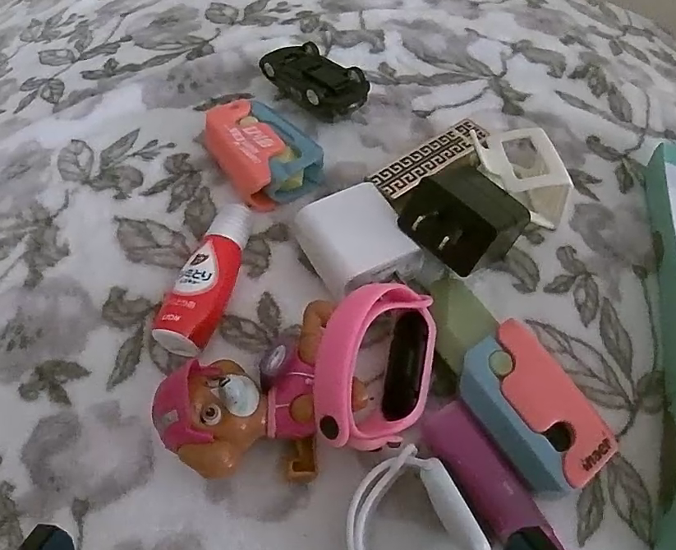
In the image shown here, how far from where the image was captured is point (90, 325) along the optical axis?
0.217 m

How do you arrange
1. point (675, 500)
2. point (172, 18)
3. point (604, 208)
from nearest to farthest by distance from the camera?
point (675, 500) → point (604, 208) → point (172, 18)

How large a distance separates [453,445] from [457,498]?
1.30 inches

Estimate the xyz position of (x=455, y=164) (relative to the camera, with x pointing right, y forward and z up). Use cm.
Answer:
(6.0, 25.1, 5.8)

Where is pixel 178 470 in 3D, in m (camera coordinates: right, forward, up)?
(-0.063, 0.180, -0.076)

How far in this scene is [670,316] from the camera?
208 mm

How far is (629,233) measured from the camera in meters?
0.251

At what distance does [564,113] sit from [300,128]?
6.75 inches

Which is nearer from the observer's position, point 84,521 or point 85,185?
point 84,521

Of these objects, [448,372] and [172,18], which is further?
[172,18]

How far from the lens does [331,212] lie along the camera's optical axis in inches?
8.54

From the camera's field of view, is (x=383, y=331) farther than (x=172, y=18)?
No

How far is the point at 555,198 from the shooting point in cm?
22.7

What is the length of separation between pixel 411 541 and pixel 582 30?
430mm

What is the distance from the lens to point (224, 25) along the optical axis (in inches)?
14.26

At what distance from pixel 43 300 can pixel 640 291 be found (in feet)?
1.003

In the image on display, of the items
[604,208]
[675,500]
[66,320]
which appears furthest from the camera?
[604,208]

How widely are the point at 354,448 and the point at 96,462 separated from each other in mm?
107

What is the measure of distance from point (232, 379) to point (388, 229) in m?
0.092

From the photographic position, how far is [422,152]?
25.5cm

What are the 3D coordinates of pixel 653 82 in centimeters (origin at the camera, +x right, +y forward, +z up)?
(26.0, 34.0, 17.4)

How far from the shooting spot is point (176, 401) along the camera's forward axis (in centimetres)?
16.0

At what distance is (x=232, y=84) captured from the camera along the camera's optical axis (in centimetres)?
31.4
